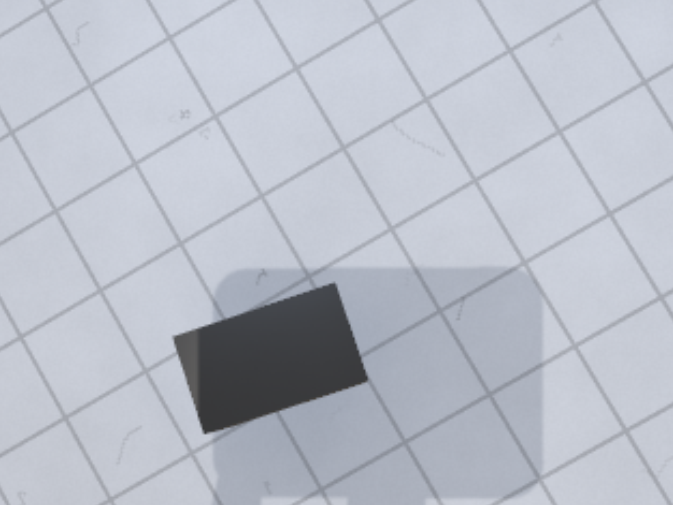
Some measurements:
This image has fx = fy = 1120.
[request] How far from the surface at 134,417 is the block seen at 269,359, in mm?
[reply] 54
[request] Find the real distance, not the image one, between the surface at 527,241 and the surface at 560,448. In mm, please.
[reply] 53
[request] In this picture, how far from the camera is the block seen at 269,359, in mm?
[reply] 252
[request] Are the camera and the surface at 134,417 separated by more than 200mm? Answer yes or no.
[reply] Yes
